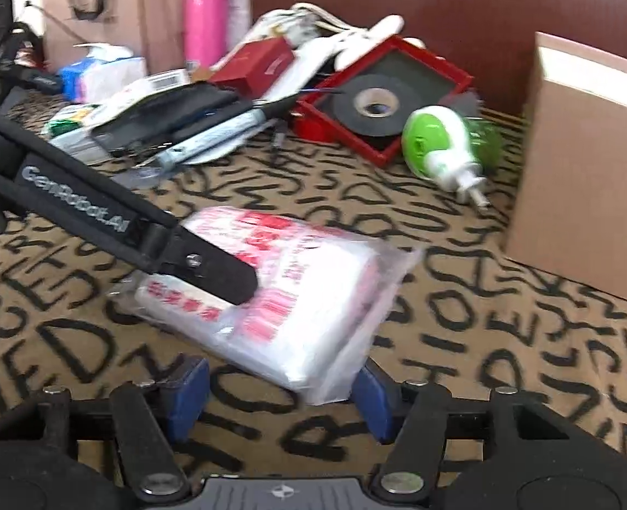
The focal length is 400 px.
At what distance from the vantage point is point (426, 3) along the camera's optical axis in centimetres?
40.7

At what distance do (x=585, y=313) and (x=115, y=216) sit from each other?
24.1cm

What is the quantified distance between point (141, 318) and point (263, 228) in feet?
0.254

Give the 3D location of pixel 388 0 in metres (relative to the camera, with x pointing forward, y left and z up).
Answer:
(0.427, -0.097, 0.309)

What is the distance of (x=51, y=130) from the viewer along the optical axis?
1.323 ft

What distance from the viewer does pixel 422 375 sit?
0.563ft

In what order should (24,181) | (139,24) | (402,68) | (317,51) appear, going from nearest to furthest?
(24,181), (402,68), (317,51), (139,24)

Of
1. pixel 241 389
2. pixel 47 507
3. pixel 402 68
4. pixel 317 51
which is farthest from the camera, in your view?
pixel 317 51

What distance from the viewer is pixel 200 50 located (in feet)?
1.764

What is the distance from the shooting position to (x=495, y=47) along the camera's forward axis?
0.395m

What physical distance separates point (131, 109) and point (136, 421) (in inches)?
14.30

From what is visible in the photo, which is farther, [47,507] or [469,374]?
[469,374]

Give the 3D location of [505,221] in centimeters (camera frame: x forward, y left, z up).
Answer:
(27.7, -14.1, 2.5)

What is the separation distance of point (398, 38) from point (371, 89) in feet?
0.292

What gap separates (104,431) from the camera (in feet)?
0.256

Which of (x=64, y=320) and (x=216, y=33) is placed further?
(x=216, y=33)

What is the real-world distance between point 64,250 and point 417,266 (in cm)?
22.6

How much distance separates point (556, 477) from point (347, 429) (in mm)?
106

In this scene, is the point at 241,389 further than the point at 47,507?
Yes

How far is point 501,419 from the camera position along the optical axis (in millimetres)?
77

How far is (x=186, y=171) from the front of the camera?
0.326 meters

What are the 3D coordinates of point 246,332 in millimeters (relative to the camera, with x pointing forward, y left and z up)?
(161, 26, -31)

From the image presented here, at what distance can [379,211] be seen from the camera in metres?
0.277
